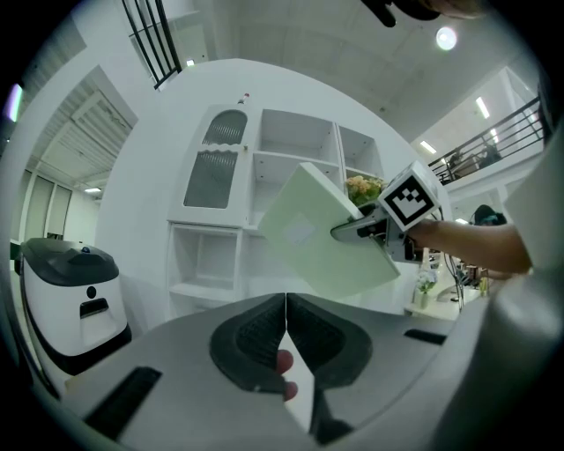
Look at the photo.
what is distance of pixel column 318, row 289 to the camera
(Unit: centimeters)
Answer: Approximately 33.9 centimeters.
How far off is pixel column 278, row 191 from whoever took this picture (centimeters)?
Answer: Approximately 74.3 centimeters.
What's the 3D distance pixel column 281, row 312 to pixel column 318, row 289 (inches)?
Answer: Approximately 11.1 inches.
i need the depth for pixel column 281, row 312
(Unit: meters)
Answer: Approximately 0.097 meters.
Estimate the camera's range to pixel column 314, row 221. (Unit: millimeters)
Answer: Approximately 279 millimeters.
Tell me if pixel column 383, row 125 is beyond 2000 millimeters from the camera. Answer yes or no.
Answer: No.
